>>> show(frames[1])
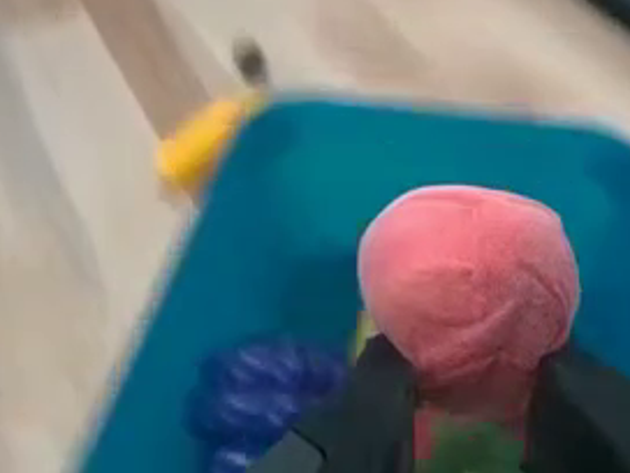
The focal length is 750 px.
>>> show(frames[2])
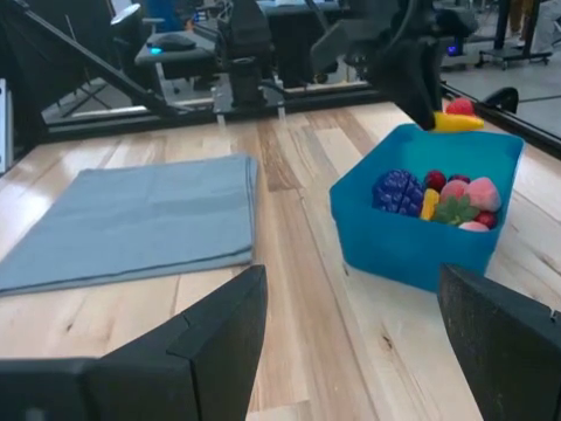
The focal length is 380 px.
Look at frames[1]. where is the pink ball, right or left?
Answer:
right
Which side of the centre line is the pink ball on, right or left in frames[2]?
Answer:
right
